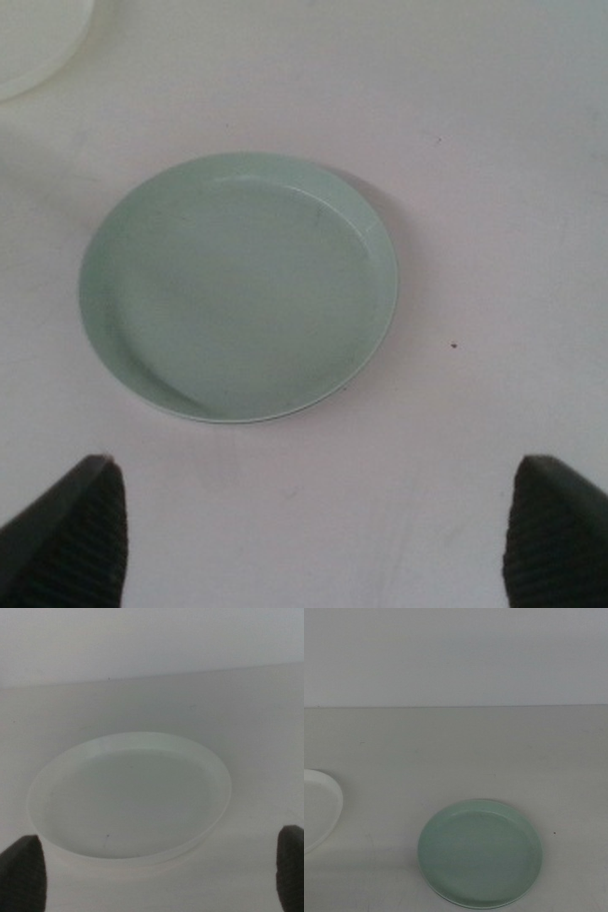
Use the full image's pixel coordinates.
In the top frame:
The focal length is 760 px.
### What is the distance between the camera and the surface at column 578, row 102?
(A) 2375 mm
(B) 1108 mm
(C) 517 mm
C

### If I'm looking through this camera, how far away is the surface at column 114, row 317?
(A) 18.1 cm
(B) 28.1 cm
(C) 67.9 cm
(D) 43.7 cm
D

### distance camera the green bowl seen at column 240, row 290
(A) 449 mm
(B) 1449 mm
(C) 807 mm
A

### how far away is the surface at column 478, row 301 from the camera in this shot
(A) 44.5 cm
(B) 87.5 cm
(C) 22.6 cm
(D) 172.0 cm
A

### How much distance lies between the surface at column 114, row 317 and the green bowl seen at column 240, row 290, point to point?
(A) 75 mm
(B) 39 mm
A

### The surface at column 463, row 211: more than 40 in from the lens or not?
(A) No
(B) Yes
A

